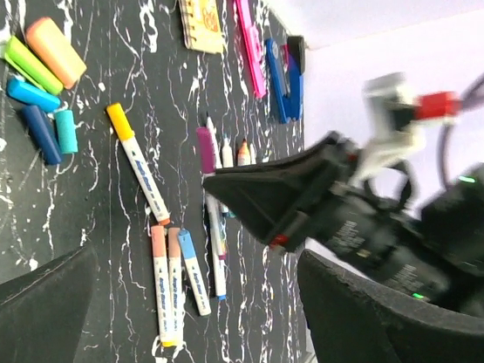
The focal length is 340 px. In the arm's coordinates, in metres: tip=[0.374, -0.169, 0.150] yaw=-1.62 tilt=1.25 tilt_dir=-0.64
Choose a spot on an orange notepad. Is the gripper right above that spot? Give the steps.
Orange notepad: pixel (200, 15)
Spot straight below the gripper: (15, 245)
Offset right in the image ~ 0.200 m
Offset up in the image ~ 0.255 m
Image right, in the arm's axes = (cos(yaw), sin(yaw)) = (cos(-1.62), sin(-1.62)) = (-0.049, -0.999)
Image up, in the arm's axes = (-sin(yaw), cos(yaw)) = (0.999, -0.049)
Move = offset right * image right + offset up * image up = 0.200 * (-0.049, -0.999) + 0.255 * (0.999, -0.049) = (0.245, -0.212) m
Goal = tip + move = (0.374, -0.169) + (0.245, -0.212) = (0.619, -0.381) m
Distance to move = sqrt(0.245**2 + (-0.212)**2) = 0.324 m
Lined up (within 0.02 m)? 0.324 >= 0.02, so no
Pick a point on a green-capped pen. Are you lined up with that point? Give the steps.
Green-capped pen: pixel (17, 54)
Spot straight below the gripper: (15, 245)
Offset right in the image ~ -0.008 m
Offset up in the image ~ 0.121 m
Image right, in the arm's axes = (cos(yaw), sin(yaw)) = (cos(-1.62), sin(-1.62)) = (-0.049, -0.999)
Image up, in the arm's axes = (-sin(yaw), cos(yaw)) = (0.999, -0.049)
Move = offset right * image right + offset up * image up = -0.008 * (-0.049, -0.999) + 0.121 * (0.999, -0.049) = (0.121, 0.002) m
Goal = tip + move = (0.374, -0.169) + (0.121, 0.002) = (0.495, -0.167) m
Distance to move = sqrt(0.121**2 + 0.002**2) = 0.121 m
Lined up (within 0.02 m)? 0.121 >= 0.02, so no
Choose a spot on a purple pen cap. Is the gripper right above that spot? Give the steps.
Purple pen cap: pixel (206, 141)
Spot straight below the gripper: (15, 245)
Offset right in the image ~ 0.139 m
Offset up in the image ~ 0.089 m
Image right, in the arm's axes = (cos(yaw), sin(yaw)) = (cos(-1.62), sin(-1.62)) = (-0.049, -0.999)
Image up, in the arm's axes = (-sin(yaw), cos(yaw)) = (0.999, -0.049)
Move = offset right * image right + offset up * image up = 0.139 * (-0.049, -0.999) + 0.089 * (0.999, -0.049) = (0.082, -0.143) m
Goal = tip + move = (0.374, -0.169) + (0.082, -0.143) = (0.456, -0.312) m
Distance to move = sqrt(0.082**2 + (-0.143)**2) = 0.165 m
Lined up (within 0.02 m)? 0.165 >= 0.02, so no
